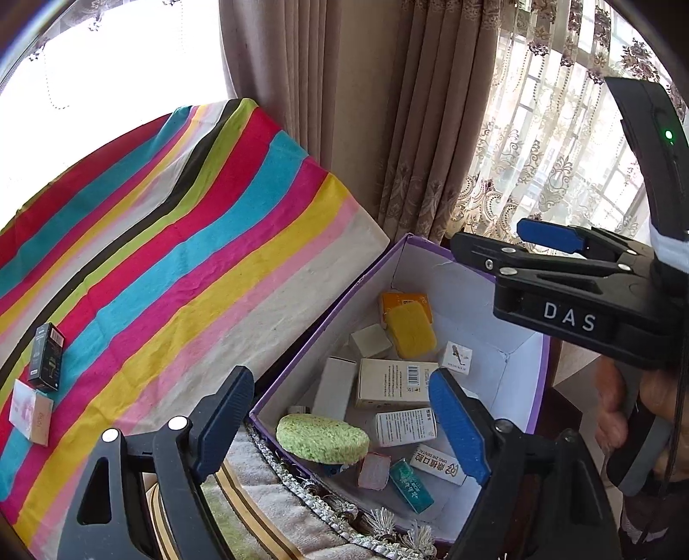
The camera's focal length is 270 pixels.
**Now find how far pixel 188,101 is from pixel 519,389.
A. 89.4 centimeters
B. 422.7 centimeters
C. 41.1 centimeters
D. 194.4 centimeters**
A.

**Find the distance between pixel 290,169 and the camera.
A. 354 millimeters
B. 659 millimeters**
A.

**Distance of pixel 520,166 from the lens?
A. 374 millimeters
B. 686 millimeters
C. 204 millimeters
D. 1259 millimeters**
B.

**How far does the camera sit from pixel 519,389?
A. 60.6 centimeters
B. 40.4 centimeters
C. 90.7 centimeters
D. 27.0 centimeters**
D.

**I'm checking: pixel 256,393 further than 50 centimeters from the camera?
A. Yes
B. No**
B.

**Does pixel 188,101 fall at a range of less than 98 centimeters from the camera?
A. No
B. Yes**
B.

